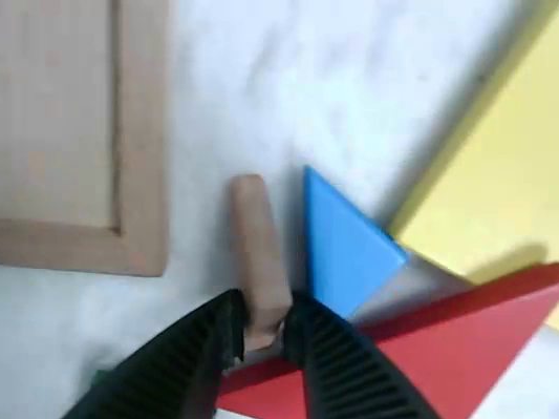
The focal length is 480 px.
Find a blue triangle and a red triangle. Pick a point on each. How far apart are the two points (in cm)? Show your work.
Blue triangle: pixel (352, 256), depth ~ 12.0 cm
Red triangle: pixel (457, 341), depth ~ 12.1 cm
Gap across the image ~ 3.4 cm
Depth gap = 12.1 - 12.0 = 0.1 cm
Total distance = sqrt(gap across the image**2 + depth gap**2) = sqrt(3.4**2 + 0.1**2) = 3.4 cm
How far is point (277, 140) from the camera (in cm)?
12.1
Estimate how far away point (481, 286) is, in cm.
12.2
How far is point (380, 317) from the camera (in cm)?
13.3
